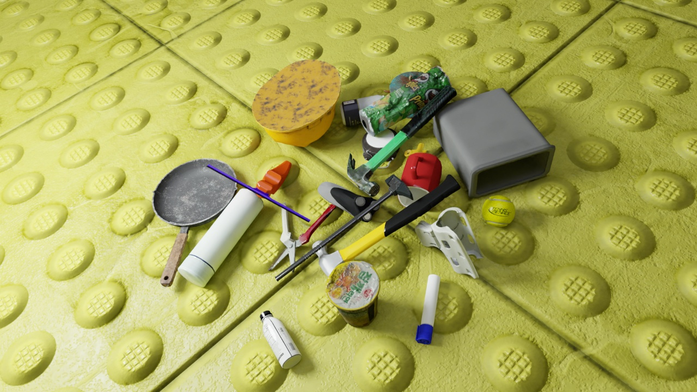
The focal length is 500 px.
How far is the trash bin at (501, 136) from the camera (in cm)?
113.1
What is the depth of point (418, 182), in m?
1.04
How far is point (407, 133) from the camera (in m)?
1.12
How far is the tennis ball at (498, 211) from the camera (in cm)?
102.6
